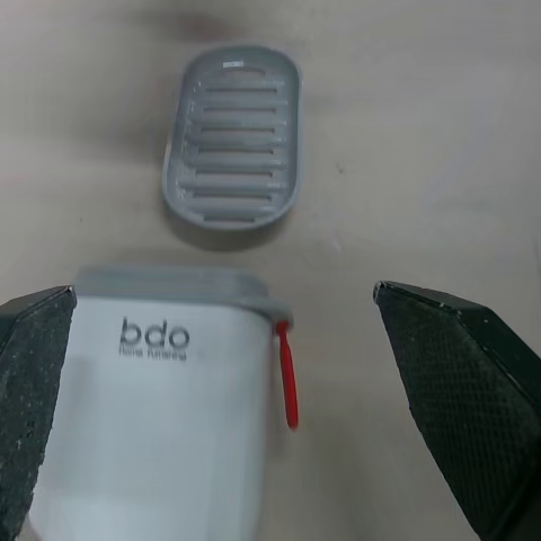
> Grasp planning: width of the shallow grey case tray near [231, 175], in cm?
around 5.4 cm
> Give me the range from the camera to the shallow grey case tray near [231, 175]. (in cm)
around 18.4 cm
